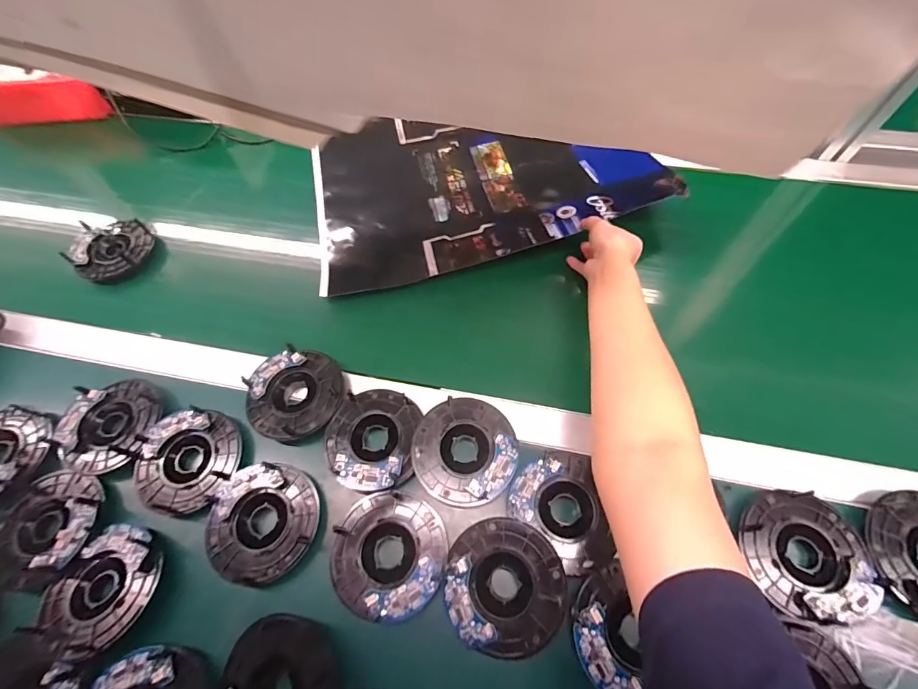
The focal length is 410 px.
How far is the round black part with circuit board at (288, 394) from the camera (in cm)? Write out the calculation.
Edges: (244, 382), (347, 383)
True span ≈ 11.0 cm
Span in the image = √((347 − 244)² + (383 − 382)²) = 103 px
Depth = focal length × true span / span in the image = 410 × 11.0 / 103 = 43.8 cm
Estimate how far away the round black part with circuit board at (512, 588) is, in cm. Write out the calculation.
Edges: (505, 517), (505, 659)
True span ≈ 12.1 cm
Span in the image = 659 − 517 = 142 px
Depth = focal length × true span / span in the image = 410 × 12.1 / 142 = 34.9 cm
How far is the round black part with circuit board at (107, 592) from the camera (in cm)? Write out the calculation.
Edges: (155, 534), (57, 641)
True span ≈ 12.7 cm
Span in the image = √((155 − 57)² + (641 − 534)²) = 145 px
Depth = focal length × true span / span in the image = 410 × 12.7 / 145 = 35.9 cm
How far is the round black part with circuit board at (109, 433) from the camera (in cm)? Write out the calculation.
Edges: (60, 418), (160, 417)
True span ≈ 10.5 cm
Span in the image = √((160 − 60)² + (418 − 417)²) = 100 px
Depth = focal length × true span / span in the image = 410 × 10.5 / 100 = 43.0 cm
